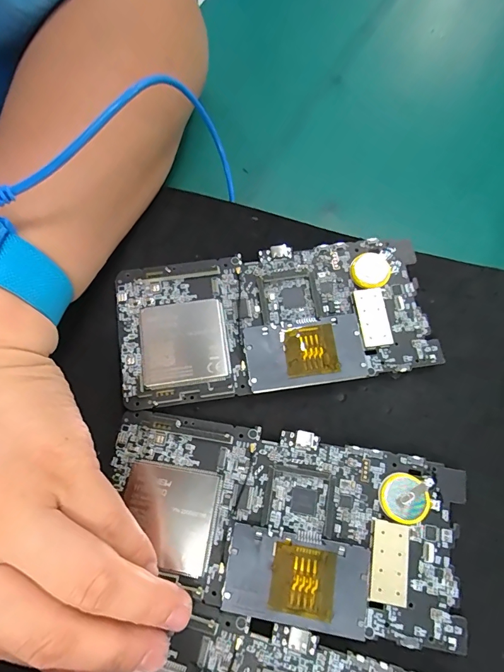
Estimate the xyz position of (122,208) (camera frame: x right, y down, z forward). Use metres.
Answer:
(-0.066, -0.064, 0.195)

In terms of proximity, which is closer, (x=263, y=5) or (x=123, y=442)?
(x=123, y=442)

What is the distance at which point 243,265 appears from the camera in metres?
0.204

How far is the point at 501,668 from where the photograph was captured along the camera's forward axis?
0.146 meters

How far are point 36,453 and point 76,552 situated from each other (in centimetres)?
3.4

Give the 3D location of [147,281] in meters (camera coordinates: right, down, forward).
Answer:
(-0.054, -0.028, 0.199)

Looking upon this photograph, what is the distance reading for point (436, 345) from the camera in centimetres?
19.0

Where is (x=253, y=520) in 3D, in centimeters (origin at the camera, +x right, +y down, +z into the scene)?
(0.1, 8.1, 16.5)

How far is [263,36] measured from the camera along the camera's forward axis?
3.330 feet

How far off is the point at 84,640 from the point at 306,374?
0.428 ft

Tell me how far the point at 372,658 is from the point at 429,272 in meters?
0.185

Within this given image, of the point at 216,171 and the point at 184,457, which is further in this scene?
the point at 216,171

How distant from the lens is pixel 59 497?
125 millimetres

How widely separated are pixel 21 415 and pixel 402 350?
0.547 ft

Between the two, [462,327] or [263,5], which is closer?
[462,327]

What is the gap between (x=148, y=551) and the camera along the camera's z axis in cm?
14.7

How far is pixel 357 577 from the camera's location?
153mm

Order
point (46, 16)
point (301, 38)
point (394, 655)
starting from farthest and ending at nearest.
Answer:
point (301, 38), point (46, 16), point (394, 655)

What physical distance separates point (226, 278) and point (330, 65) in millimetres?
747

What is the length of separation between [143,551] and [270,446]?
0.067 metres

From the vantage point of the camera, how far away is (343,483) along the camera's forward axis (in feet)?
0.553

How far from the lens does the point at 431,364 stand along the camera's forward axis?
19.0 centimetres

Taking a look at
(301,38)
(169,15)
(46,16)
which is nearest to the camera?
(46,16)
